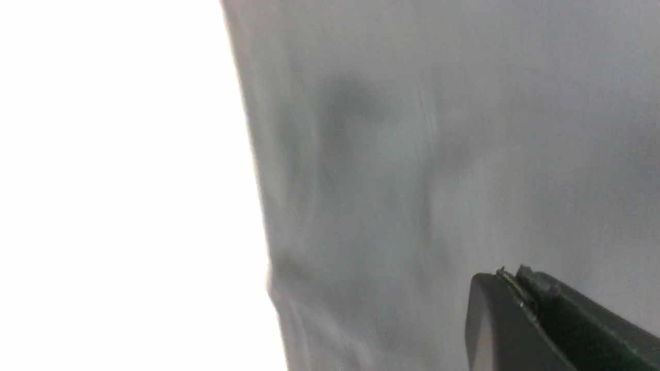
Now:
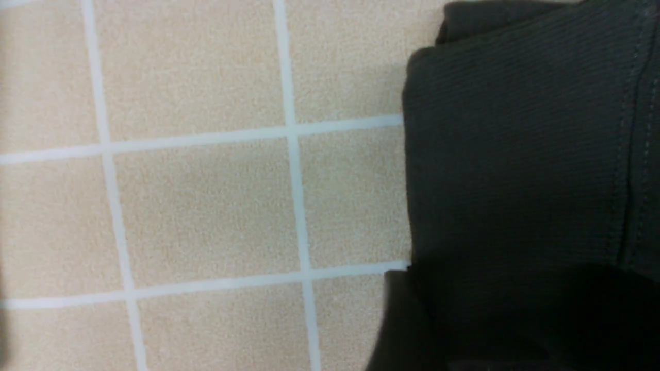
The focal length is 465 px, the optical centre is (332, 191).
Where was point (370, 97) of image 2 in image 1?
out of view
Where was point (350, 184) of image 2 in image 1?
out of view
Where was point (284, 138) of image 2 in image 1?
out of view
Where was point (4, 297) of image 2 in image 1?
out of view
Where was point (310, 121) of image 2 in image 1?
out of view
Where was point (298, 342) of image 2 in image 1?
out of view
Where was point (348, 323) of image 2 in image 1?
out of view
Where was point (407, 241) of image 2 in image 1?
out of view
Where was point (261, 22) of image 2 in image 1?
out of view
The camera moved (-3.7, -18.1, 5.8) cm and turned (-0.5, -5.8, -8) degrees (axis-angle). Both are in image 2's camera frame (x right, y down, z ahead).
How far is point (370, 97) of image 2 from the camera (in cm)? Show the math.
Match in image 1: out of view, so can't triangulate
Estimated depth ≈ 11.5 cm
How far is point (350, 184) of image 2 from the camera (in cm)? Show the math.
Match in image 1: out of view, so can't triangulate
Estimated depth ≈ 11.8 cm
